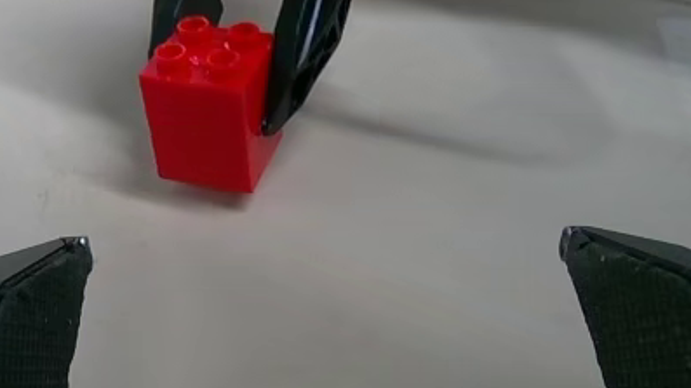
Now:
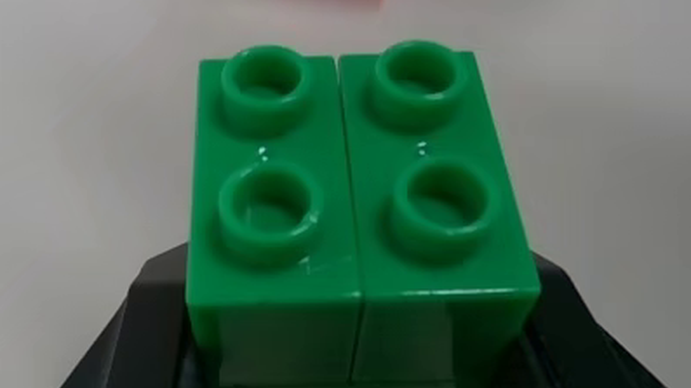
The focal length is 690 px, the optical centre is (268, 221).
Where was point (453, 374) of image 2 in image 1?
on the gripper
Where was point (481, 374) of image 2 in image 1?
on the gripper
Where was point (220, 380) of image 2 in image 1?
on the gripper
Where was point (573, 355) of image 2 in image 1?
on the gripper
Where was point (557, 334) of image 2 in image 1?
on the gripper
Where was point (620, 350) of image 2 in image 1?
on the gripper
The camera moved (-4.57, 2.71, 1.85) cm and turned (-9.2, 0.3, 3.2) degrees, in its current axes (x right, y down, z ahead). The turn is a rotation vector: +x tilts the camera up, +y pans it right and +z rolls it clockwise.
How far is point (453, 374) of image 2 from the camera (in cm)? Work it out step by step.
Match in image 1: it moves with the camera, so can't triangulate
Estimated depth ≈ 7.7 cm
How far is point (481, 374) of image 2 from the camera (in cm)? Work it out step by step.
Match in image 1: it moves with the camera, so can't triangulate
Estimated depth ≈ 7.7 cm
